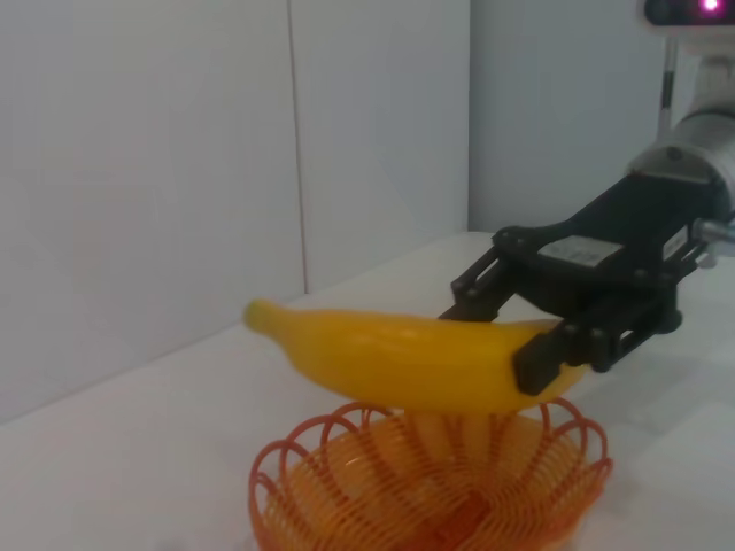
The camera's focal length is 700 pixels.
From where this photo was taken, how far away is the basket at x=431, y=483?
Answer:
34.4 cm.
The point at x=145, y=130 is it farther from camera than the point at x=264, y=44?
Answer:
No.
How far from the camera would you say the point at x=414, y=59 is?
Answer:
77.8 cm.
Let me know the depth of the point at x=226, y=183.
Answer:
57.1 cm.
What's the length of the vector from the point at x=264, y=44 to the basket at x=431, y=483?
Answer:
39.5 cm.
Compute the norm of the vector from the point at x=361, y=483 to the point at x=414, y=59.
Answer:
56.6 cm.
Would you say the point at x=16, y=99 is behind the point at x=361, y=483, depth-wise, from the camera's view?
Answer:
Yes.
